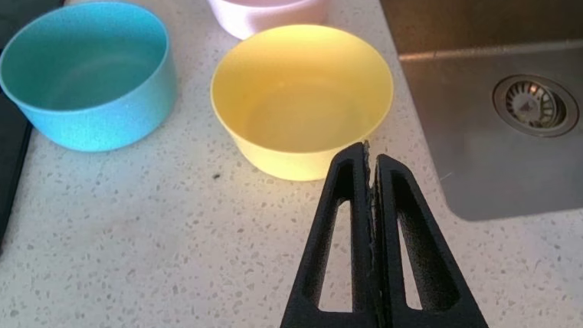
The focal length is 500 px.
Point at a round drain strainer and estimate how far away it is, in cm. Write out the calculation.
Position in the image: (535, 106)
Edge pixels: (493, 95), (577, 116)
Size in pixels = sqrt((577 - 493)^2 + (116 - 95)^2) = 87 px
Real size: about 11.2 cm
Depth = focal length * real size / size in pixels = 500 * 11.2 / 87 = 64.4 cm
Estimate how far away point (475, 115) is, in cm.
66.7
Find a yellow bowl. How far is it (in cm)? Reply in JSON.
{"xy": [301, 84], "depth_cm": 37.9}
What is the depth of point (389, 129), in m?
0.37
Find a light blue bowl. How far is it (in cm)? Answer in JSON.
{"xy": [86, 73], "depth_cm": 38.4}
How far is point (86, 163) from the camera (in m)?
0.35
